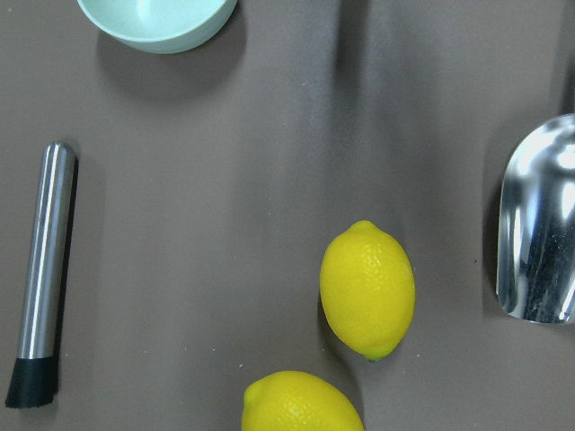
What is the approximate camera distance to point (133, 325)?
335 mm

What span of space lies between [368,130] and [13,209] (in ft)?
1.020

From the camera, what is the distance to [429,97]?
1.117ft

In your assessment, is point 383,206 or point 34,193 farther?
point 34,193

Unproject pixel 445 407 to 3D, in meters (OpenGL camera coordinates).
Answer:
(0.116, -0.143, -0.306)

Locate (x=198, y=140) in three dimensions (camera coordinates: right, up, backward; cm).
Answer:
(-7.7, 6.2, -35.2)

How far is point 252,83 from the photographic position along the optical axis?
355 mm

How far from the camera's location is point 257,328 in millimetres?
326

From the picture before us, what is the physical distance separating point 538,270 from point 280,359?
0.203 metres

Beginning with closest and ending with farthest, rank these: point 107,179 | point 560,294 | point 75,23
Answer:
point 560,294 < point 107,179 < point 75,23

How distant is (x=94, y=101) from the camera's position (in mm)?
366

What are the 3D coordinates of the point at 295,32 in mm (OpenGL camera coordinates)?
(6, 157, -359)

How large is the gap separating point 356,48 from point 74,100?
0.251 meters

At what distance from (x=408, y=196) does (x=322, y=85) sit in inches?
4.59

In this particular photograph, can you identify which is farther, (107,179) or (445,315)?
(107,179)

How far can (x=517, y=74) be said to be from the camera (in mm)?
337

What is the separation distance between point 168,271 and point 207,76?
170mm

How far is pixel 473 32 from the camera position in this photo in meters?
0.345

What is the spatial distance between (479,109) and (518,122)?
0.032 meters

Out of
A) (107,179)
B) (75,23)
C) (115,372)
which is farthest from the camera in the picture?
(75,23)

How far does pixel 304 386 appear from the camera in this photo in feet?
0.888

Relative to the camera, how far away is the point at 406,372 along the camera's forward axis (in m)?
0.312
